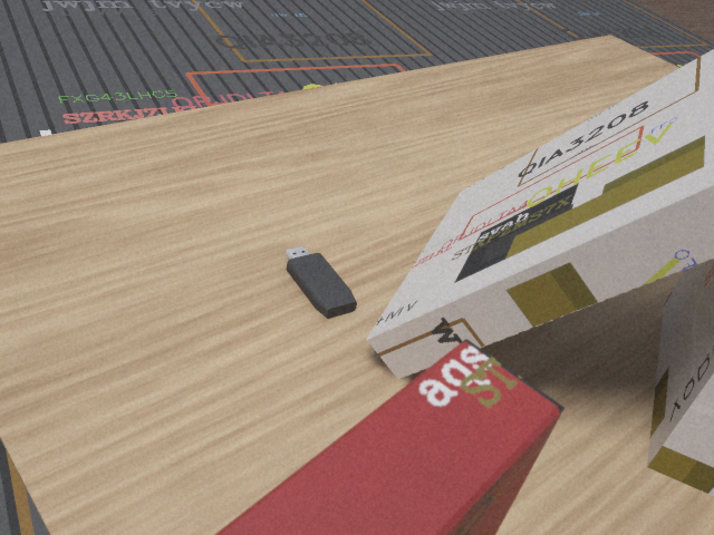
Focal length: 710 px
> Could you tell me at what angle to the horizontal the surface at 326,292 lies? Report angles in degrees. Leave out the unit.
1
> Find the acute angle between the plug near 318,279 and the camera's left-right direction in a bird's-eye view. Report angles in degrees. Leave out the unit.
58
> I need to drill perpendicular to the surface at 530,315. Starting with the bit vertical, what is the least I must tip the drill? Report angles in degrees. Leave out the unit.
90
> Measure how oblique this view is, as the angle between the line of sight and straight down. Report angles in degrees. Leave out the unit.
52
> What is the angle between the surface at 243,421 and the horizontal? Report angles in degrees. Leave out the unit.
0
